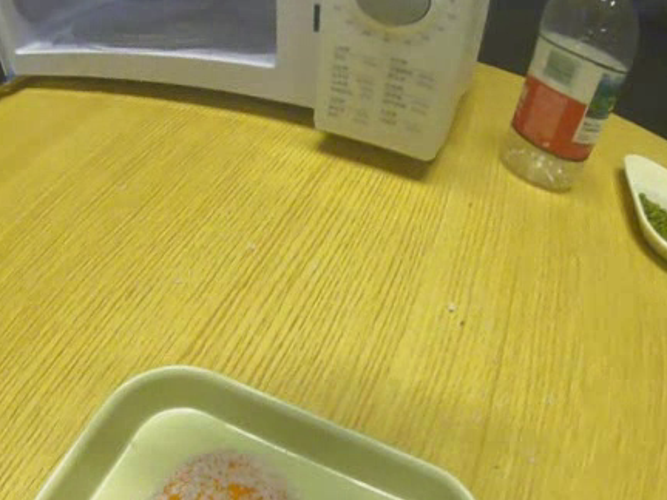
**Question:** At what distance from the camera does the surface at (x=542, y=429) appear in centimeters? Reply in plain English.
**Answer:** The distance from the camera to the surface at (x=542, y=429) is 19.4 centimetres.

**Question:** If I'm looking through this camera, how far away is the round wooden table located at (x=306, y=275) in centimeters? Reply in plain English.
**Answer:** The round wooden table located at (x=306, y=275) sits 23.9 centimetres from the camera.

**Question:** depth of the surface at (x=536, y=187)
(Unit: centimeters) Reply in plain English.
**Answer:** Along the camera's viewing axis, the surface at (x=536, y=187) is 34.2 centimetres out.

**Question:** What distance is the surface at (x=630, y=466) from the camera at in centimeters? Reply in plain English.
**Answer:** The surface at (x=630, y=466) sits 18.7 centimetres from the camera.

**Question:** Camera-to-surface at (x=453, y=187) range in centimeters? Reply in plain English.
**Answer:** The surface at (x=453, y=187) has a depth from the camera of 31.9 centimetres.

